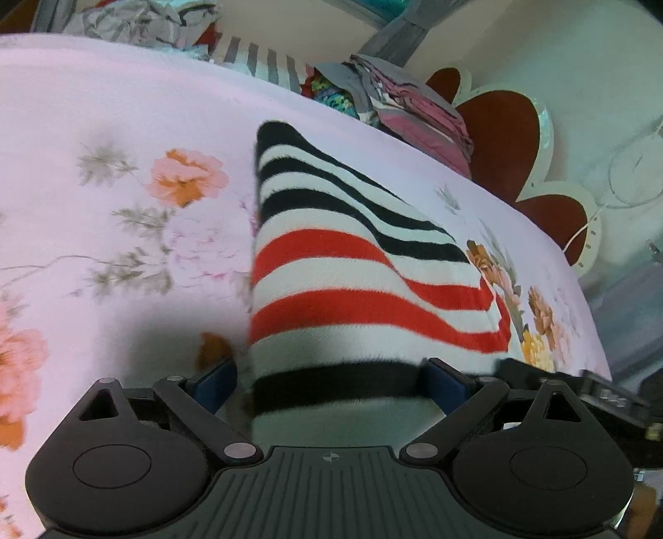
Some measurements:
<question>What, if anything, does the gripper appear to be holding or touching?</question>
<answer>It appears to be at the near end of a folded cloth with black, white and red stripes, though it is not clear whether it is gripping it.</answer>
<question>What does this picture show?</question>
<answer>A black gripper is over a bed with a pale pink floral sheet, where a striped piece of fabric lies, with a pile of clothes or cloth in the background.</answer>
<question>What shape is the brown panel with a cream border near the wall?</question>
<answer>It has rounded lobes, like a heart or petals.</answer>
<question>Depth check: which is nearer the camera, the spot at pixel (242, 399) or the spot at pixel (463, 74)?</question>
<answer>spot at pixel (242, 399)</answer>
